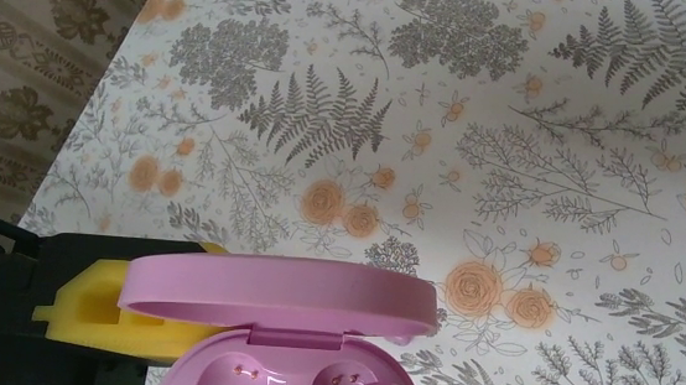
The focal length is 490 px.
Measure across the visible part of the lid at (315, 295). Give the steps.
Actual span ≈ 5.5 cm
Endpoints: (124, 283), (435, 303)
Span in pixels = √((435 − 124)² + (303 − 283)²) = 312 px
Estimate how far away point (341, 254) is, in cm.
39.3
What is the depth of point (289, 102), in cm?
45.5
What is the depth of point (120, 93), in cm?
54.7
